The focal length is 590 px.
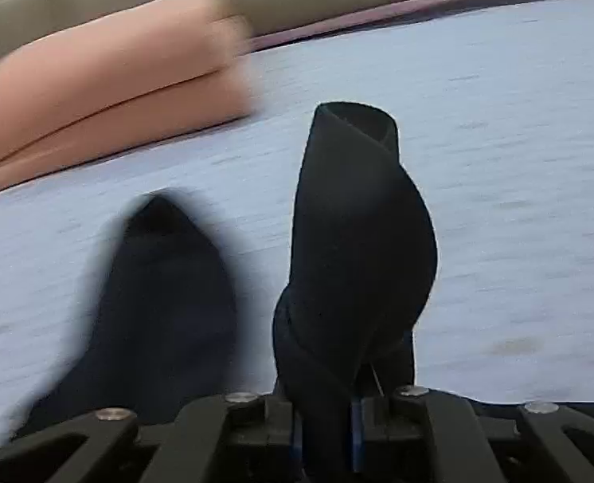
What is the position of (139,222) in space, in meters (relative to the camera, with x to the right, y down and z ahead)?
(-0.164, -0.019, 0.603)

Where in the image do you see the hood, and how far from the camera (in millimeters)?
(154, 296), 517 millimeters

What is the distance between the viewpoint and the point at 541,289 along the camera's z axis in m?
0.478

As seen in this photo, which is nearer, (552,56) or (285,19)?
(552,56)

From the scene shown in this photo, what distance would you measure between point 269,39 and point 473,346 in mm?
1155

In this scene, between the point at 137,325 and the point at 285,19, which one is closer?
the point at 137,325

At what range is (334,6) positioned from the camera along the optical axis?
1.419m

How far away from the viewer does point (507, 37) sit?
1129 millimetres

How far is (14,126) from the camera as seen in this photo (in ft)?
3.240

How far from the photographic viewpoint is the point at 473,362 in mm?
431

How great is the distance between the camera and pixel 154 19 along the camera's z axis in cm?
100.3

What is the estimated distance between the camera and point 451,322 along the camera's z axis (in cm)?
47.5

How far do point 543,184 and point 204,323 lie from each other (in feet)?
1.312

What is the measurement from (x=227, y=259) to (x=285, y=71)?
759 millimetres

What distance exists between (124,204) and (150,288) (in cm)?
32.8

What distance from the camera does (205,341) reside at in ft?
1.501

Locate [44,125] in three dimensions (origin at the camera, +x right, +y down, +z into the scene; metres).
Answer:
(-0.460, -0.205, 0.992)

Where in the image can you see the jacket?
[355,242]

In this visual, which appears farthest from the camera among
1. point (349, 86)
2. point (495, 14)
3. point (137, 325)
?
point (495, 14)
